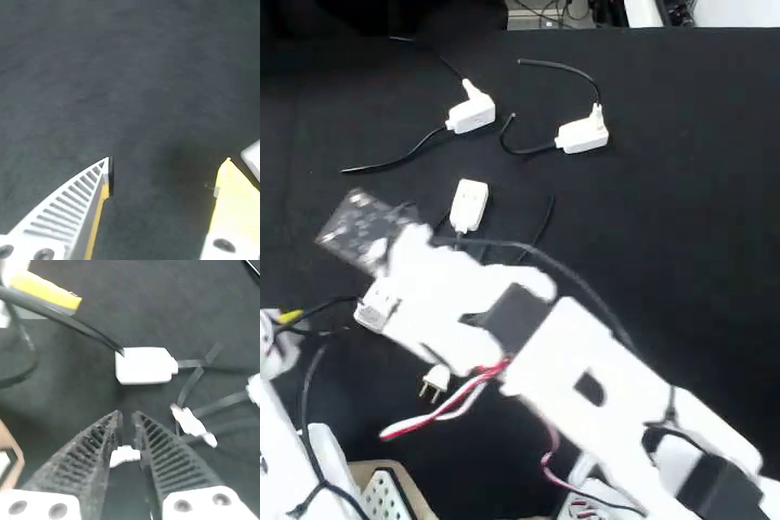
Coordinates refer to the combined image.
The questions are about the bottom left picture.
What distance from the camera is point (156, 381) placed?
0.765 ft

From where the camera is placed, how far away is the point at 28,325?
0.25 m

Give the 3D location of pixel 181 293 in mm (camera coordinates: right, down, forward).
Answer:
(54, -103, 258)

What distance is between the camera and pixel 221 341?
253 millimetres

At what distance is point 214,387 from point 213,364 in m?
0.02

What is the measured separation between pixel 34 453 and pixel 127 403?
99 millimetres

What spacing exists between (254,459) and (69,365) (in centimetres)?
20.7

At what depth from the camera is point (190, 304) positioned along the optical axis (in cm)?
25.7

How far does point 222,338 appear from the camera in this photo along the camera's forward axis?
25.4 centimetres

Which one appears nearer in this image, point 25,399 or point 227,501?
point 227,501

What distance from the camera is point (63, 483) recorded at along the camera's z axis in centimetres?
8.6

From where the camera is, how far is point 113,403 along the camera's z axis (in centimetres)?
24.4

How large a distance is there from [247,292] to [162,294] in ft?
0.31

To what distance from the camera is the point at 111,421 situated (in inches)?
5.00

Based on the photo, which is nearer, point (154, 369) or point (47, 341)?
point (154, 369)

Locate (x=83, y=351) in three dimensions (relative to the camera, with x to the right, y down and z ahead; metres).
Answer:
(-0.046, -0.039, 0.250)

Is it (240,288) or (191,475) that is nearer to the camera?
(191,475)
